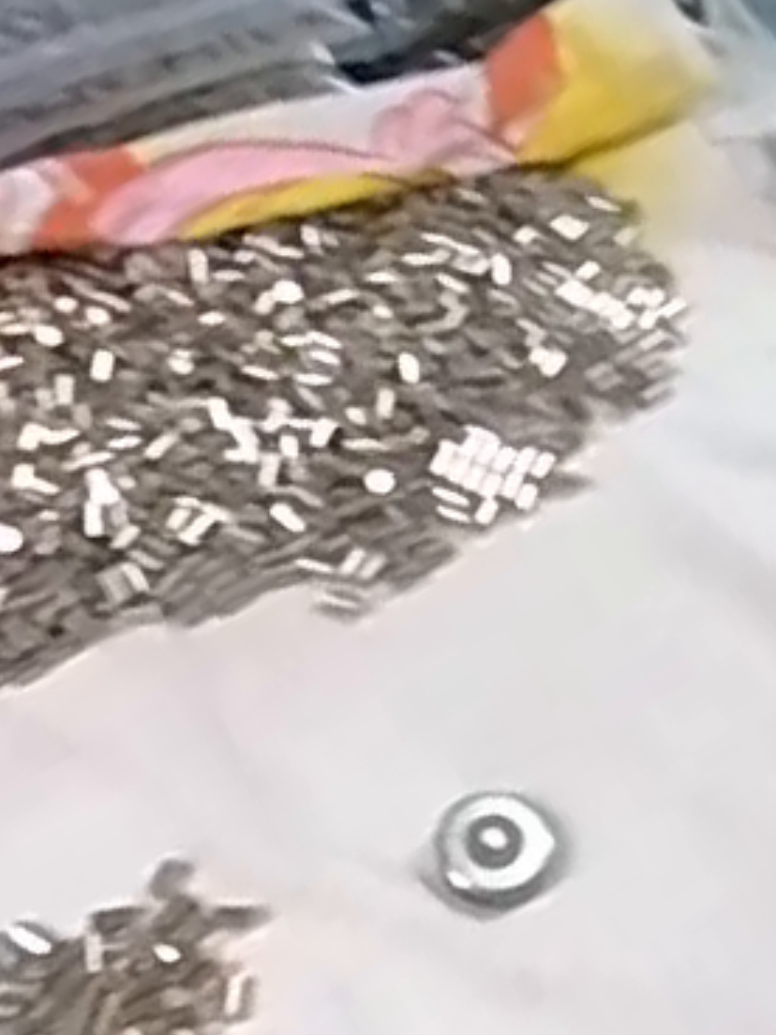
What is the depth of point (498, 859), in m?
0.468
